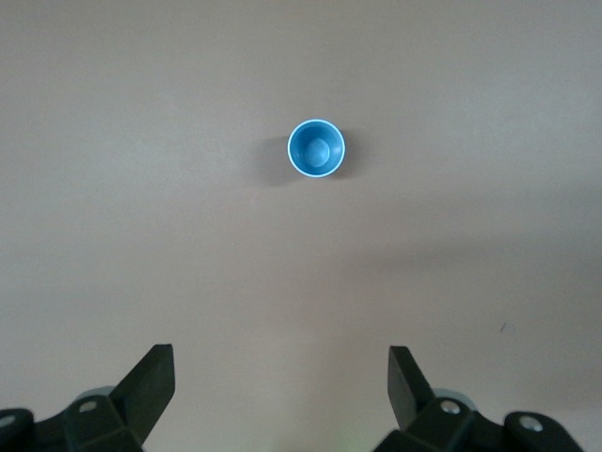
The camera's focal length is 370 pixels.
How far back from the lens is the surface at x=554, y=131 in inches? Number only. 23.2
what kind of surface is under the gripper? It's a plain, smooth, greyish surface.
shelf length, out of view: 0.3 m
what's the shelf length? 0.3 m
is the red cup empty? The cup looks empty, but it's blue, not red.
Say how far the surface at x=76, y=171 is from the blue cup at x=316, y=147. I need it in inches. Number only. 15.9
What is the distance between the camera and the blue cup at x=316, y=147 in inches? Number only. 23.1
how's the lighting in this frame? soft and a bit dim, with faint shadows
